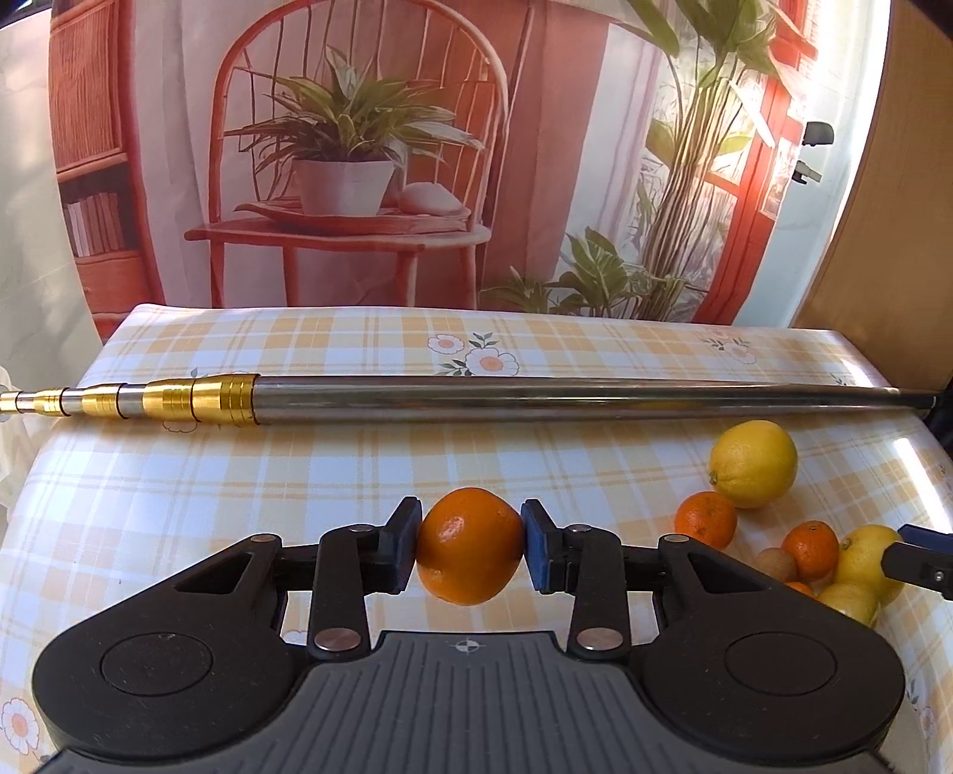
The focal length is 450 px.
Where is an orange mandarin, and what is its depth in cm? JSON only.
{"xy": [469, 545], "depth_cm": 12.2}
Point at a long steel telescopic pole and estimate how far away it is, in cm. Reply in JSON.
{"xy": [536, 399], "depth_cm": 26.2}
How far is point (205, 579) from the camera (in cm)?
7.3
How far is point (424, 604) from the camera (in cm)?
18.2
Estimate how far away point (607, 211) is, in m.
0.600
